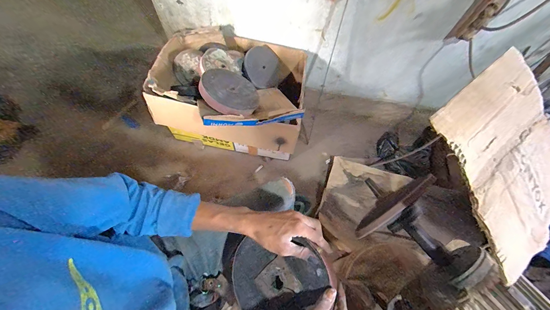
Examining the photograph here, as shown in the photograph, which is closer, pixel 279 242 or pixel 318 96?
pixel 279 242

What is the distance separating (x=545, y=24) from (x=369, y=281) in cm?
102.1

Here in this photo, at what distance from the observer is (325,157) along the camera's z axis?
118.5cm

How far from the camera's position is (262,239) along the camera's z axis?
0.380 m

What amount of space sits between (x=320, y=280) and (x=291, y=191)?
0.251 m

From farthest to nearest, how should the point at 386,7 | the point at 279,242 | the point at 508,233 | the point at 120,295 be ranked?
the point at 386,7 > the point at 279,242 > the point at 120,295 > the point at 508,233

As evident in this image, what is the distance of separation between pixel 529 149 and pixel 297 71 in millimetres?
929

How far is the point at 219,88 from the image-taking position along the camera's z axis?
78.0 centimetres

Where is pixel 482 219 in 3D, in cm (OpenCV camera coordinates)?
(21.3, 6.6, 23.9)

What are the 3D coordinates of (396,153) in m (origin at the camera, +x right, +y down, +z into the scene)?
(0.623, -0.009, 1.197)

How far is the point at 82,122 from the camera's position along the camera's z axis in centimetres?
117.3

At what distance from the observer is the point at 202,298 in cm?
49.5

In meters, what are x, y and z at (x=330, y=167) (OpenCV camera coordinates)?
(0.277, 0.061, 1.161)

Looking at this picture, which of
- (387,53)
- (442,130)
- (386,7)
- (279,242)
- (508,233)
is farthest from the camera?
(387,53)

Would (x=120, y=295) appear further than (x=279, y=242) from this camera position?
No

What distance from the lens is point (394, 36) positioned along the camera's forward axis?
91.7cm

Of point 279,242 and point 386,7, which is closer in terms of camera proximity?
point 279,242

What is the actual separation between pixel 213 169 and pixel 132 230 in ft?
2.515

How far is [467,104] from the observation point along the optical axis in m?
0.253

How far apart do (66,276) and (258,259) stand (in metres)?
0.292

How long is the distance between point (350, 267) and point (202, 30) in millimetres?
1011

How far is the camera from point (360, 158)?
1197 mm

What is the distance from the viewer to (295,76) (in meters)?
1.115
